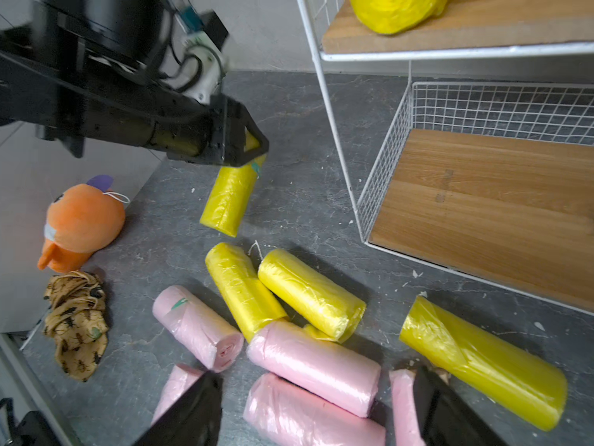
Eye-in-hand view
Question: For someone facing the camera, would it be right to tell them the pink roll at pixel column 337, row 374 is on their right compared to the yellow roll at pixel column 505, row 372? Answer in JSON.
Answer: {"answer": "yes"}

Question: If the pink roll at pixel column 337, row 374 and the yellow roll at pixel column 505, row 372 swapped places, which way would the yellow roll at pixel column 505, row 372 have to move across the image, right or left? Answer in JSON.
Answer: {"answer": "left"}

